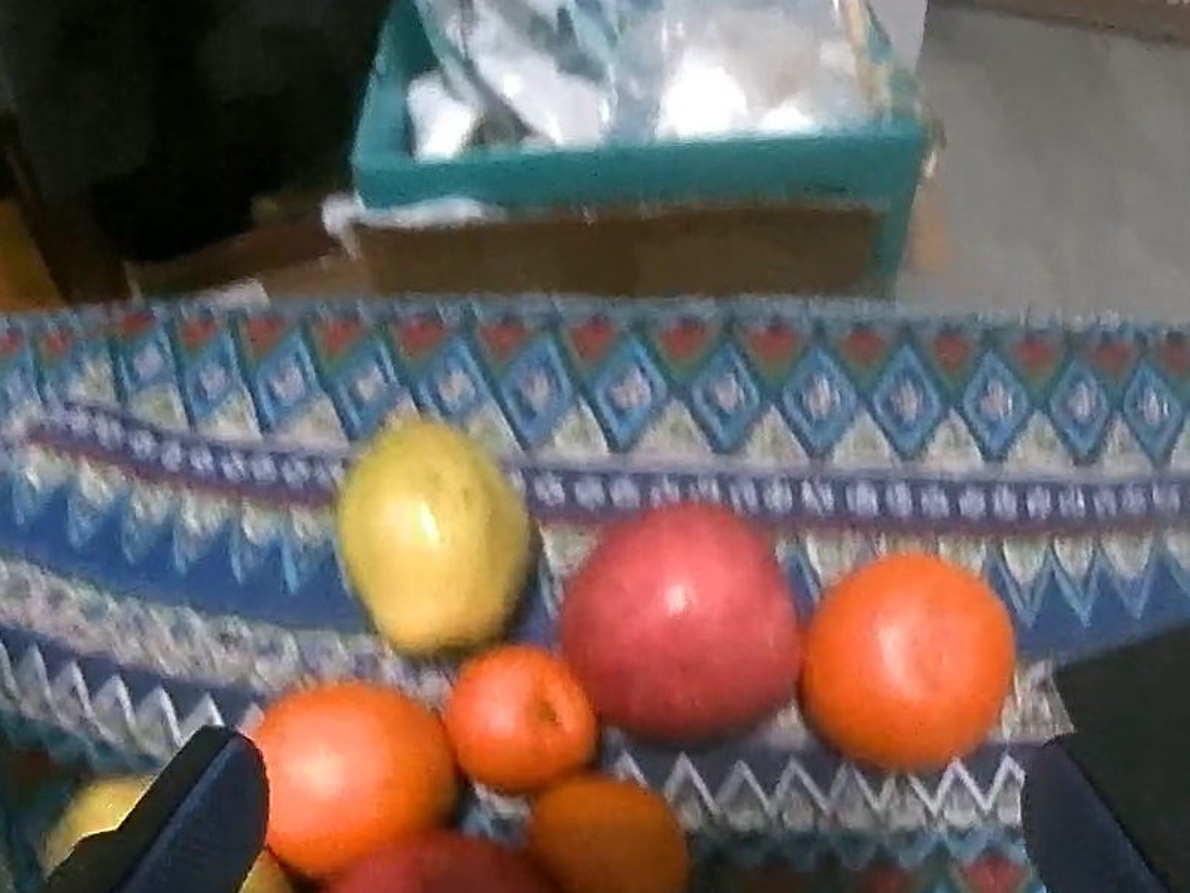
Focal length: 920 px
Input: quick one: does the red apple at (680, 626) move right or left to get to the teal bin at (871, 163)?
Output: right
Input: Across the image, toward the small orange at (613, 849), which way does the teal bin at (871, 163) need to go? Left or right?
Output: left
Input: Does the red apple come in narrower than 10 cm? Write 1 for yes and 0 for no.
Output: 1
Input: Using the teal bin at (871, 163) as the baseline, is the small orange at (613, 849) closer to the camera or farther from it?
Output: closer
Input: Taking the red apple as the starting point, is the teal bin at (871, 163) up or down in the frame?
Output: up
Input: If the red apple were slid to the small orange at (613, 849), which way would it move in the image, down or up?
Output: down
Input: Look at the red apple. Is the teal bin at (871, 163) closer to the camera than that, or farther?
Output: farther
